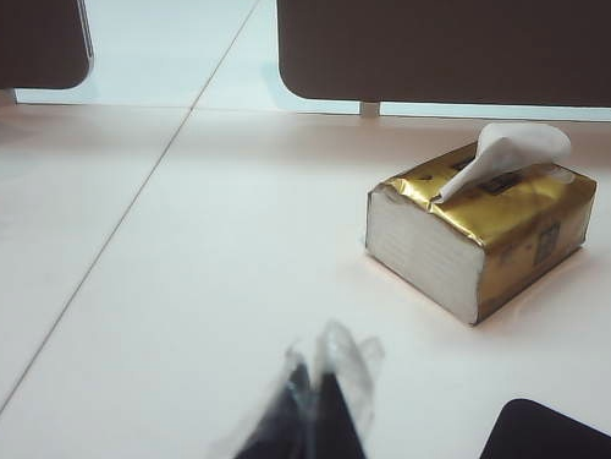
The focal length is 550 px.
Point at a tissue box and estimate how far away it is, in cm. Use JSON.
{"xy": [483, 233], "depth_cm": 32.7}
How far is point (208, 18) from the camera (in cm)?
100.2
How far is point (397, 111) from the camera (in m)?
0.655
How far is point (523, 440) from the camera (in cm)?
26.3
